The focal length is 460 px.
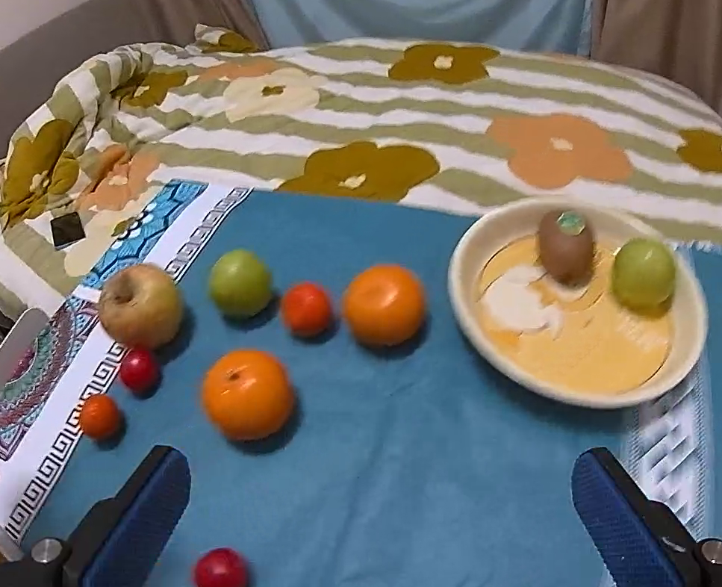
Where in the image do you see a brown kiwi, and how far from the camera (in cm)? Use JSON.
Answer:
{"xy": [565, 249], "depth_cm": 32.6}

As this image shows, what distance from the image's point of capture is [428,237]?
40.8 cm

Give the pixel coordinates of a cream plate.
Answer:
(579,381)

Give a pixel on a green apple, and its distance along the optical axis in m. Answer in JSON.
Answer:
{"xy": [240, 281], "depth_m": 0.338}

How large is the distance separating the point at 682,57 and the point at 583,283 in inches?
52.83

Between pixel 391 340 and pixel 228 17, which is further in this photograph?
pixel 228 17

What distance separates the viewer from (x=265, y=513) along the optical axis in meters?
0.26

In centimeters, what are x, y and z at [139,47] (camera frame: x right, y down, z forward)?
(-76.9, -86.1, 128.7)

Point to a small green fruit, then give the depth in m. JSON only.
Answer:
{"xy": [643, 275], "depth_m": 0.290}

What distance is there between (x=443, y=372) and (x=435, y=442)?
2.08 inches

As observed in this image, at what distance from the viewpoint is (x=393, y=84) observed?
1057mm

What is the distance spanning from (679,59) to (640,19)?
0.21 metres

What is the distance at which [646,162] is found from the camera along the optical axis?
74.9 centimetres

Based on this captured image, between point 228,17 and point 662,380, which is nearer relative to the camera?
point 662,380

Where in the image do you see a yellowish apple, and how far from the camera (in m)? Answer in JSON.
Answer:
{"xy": [142, 305], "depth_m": 0.320}

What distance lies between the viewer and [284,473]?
0.904 ft

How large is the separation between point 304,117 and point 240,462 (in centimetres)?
87.7

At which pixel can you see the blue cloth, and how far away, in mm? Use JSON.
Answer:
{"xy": [414, 486], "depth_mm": 259}

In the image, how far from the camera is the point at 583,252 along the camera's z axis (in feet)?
1.06

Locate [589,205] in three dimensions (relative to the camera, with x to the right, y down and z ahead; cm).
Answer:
(19.8, -8.0, 36.0)

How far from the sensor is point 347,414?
0.982ft

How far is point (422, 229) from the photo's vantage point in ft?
1.37

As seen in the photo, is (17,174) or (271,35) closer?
(17,174)
